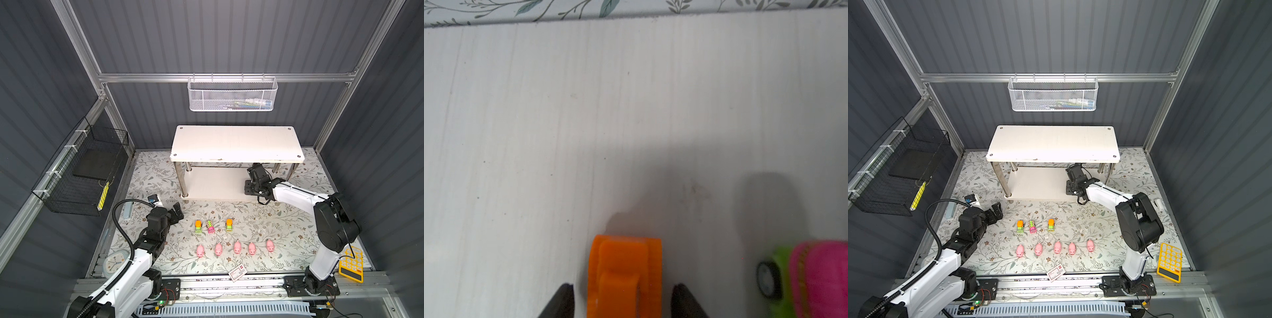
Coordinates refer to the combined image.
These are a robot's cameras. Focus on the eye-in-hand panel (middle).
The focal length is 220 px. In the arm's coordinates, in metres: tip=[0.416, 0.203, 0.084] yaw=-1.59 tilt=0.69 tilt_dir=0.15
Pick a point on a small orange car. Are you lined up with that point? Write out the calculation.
Small orange car: pixel (625, 302)
Spot straight below the gripper: (621, 296)
Gap right in the picture ≈ 0.005 m
Gap up in the picture ≈ 0.006 m (measured parallel to the ground, though from here the point appears below the landing spot)
Picture right, in the arm's axes = (cos(yaw), sin(yaw)) = (cos(-1.59), sin(-1.59)) = (-0.019, -1.000)
Picture up, in the arm's axes = (-sin(yaw), cos(yaw)) = (1.000, -0.019)
Move = gap right * picture right + gap up * picture up = 0.005 * (-0.019, -1.000) + 0.006 * (1.000, -0.019) = (0.006, -0.005) m
Target = tip + move = (0.416, 0.203) + (0.006, -0.005) = (0.422, 0.198) m
Length of the move = sqrt(0.006^2 + (-0.005)^2) = 0.008 m
Lined up (within 0.02 m)? 0.008 < 0.02, so yes
